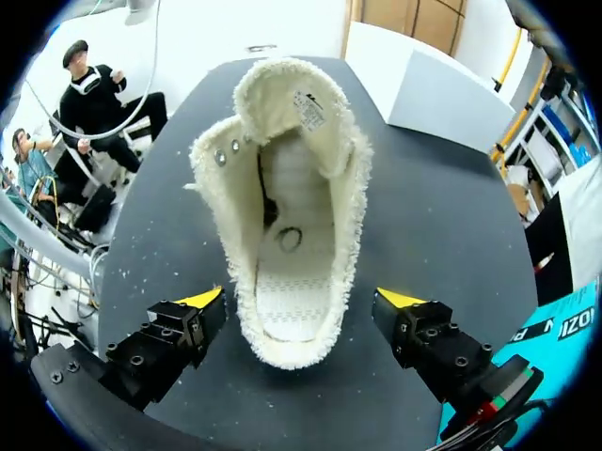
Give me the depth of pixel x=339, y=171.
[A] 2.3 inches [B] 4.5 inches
B
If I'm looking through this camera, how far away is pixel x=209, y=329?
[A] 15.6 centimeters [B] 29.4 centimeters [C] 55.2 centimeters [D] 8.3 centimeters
D
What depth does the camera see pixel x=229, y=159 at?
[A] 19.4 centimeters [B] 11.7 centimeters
B
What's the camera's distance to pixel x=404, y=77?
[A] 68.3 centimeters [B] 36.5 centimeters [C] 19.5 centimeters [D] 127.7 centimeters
C
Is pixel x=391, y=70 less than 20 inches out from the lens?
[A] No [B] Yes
B
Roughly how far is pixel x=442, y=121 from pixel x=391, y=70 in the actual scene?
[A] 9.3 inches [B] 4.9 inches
B
